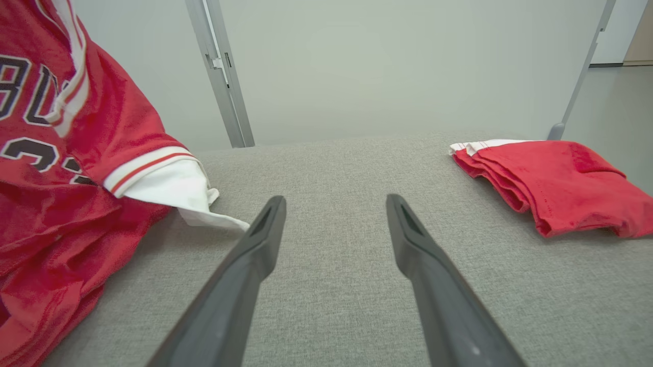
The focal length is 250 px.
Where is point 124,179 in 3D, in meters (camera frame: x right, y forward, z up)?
(-0.158, 0.193, 0.003)

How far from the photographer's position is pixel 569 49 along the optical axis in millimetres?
653

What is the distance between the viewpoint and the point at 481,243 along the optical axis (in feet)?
0.746

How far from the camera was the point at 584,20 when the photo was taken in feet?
2.010

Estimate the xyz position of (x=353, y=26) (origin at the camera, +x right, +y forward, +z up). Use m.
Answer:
(0.069, 0.618, 0.391)

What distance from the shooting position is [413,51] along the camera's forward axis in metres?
0.653

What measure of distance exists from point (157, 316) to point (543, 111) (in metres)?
1.026

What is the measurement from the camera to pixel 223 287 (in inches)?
2.55

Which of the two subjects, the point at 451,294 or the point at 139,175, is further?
the point at 139,175

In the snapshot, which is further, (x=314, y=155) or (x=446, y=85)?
(x=446, y=85)

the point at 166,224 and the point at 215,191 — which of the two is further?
the point at 215,191

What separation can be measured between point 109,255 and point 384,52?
68.8 cm

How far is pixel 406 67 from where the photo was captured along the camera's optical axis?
673mm

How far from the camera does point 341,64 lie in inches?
26.15

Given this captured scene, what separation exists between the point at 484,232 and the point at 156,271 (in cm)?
30.7

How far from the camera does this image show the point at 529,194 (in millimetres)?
232

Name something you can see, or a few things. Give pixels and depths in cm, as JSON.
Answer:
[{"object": "garment", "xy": [76, 168], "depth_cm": 19.1}]

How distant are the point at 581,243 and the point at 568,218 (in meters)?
0.029
